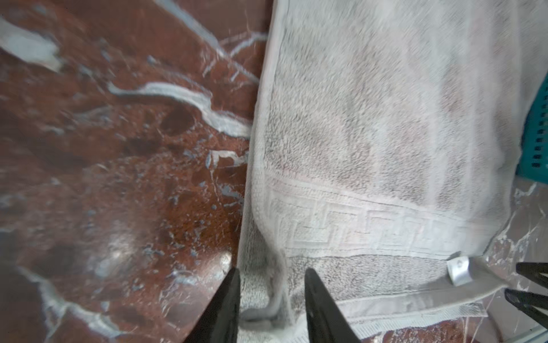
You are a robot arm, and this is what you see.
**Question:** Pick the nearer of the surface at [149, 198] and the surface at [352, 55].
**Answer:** the surface at [149, 198]

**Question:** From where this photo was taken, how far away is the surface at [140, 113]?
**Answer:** approximately 0.098 meters

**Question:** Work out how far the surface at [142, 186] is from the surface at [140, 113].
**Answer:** approximately 0.035 meters

